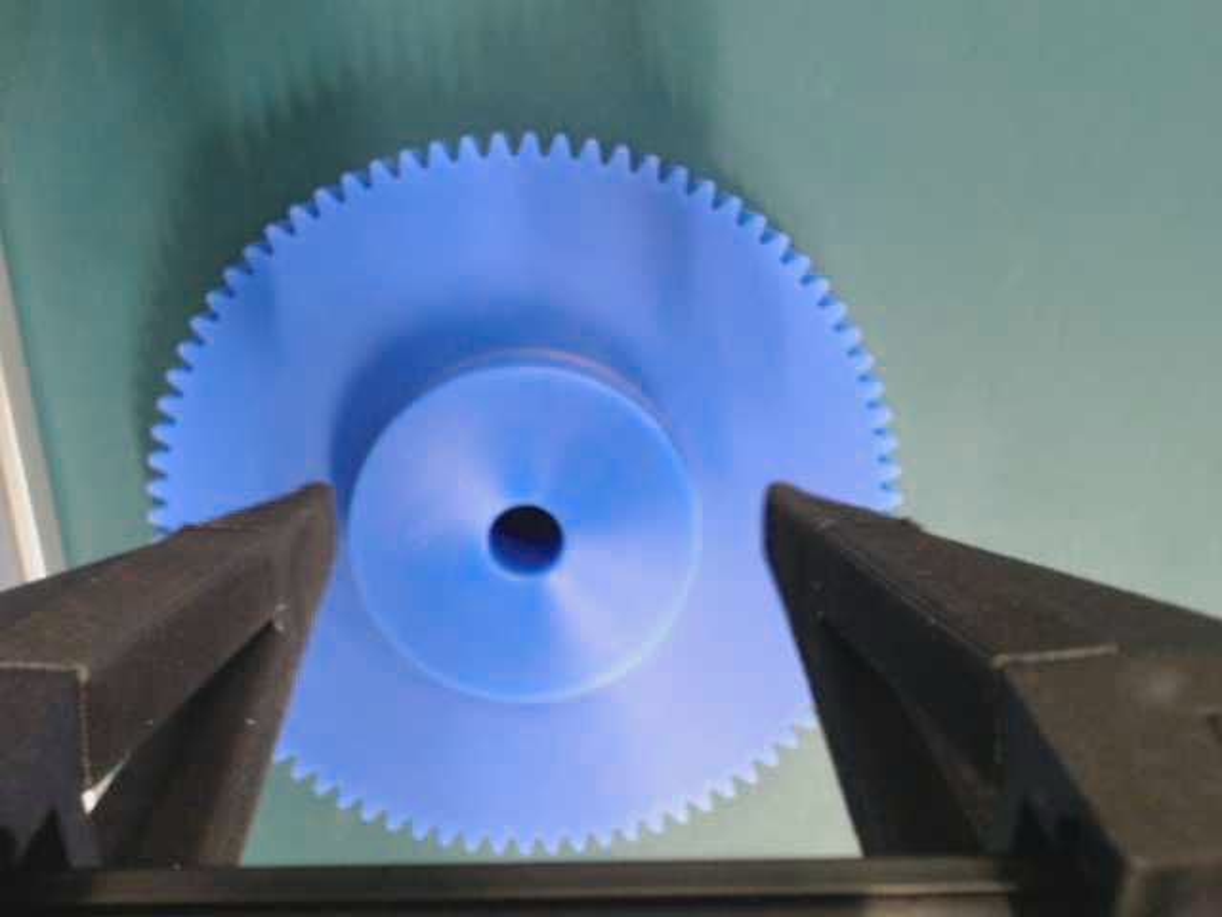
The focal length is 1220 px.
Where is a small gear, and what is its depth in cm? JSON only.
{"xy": [518, 511], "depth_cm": 19.6}
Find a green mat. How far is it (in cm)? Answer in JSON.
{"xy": [993, 230], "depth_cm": 20.9}
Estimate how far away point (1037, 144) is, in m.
0.205
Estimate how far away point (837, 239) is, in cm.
20.9
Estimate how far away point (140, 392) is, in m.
0.211
